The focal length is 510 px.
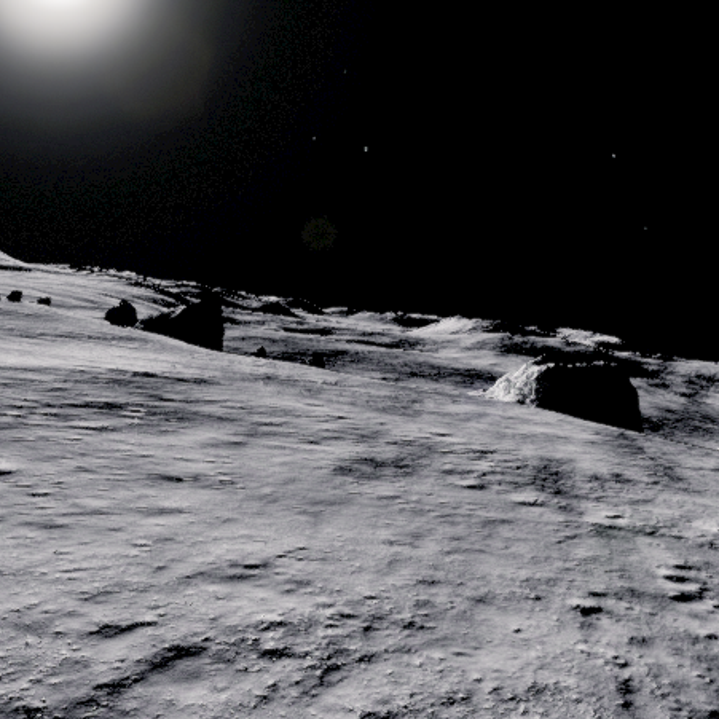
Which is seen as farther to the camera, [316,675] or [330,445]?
[330,445]

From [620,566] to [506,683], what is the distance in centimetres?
694

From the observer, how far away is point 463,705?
7679 mm

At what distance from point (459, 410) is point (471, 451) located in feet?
38.3

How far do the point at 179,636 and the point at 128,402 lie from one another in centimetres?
1784

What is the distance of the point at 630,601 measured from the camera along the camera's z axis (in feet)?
38.0

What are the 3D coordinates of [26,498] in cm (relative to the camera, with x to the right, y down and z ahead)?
(-770, 315, 1279)

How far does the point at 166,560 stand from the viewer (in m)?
10.7

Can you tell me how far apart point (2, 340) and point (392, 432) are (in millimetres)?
29243

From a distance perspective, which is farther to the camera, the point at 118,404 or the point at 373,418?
the point at 373,418

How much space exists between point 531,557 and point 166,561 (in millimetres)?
8631

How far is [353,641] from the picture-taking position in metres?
8.84

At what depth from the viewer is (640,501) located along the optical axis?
20.1 meters

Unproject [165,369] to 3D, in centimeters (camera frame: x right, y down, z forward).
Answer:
(-1304, 50, 3568)

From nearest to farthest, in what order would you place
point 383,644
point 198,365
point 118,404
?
1. point 383,644
2. point 118,404
3. point 198,365

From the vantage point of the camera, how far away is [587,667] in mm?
8951

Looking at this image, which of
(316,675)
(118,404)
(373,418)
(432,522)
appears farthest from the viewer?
(373,418)

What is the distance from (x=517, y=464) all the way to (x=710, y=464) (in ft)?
46.6

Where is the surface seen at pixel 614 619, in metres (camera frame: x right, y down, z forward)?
(5.23, 5.24, 10.70)

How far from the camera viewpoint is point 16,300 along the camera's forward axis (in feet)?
221

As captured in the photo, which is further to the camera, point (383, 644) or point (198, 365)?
point (198, 365)

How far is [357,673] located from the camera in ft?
26.5

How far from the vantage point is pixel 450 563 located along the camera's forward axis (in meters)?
12.3
